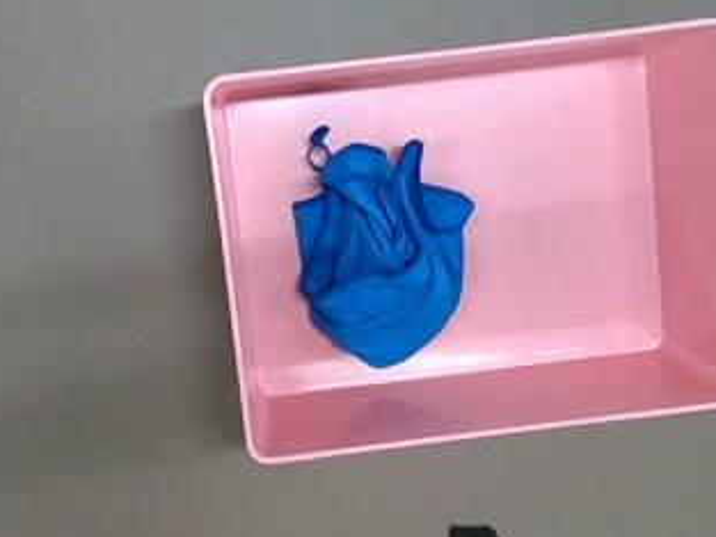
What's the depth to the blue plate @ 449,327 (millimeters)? I don't see any blue plate in this image.
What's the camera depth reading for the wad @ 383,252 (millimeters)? 607 mm
